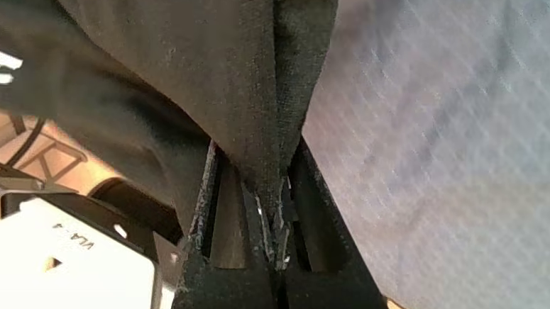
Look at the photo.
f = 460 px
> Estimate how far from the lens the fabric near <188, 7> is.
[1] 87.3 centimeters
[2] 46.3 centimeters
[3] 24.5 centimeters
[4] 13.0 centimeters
[4] 13.0 centimeters
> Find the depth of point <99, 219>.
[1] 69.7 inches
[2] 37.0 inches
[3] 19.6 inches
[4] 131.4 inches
[3] 19.6 inches
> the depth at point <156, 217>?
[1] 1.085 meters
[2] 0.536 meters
[2] 0.536 meters
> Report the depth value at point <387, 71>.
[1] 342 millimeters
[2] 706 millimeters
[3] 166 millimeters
[3] 166 millimeters
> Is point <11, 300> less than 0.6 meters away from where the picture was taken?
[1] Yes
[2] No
[1] Yes
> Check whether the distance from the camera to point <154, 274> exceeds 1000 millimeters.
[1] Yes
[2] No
[2] No
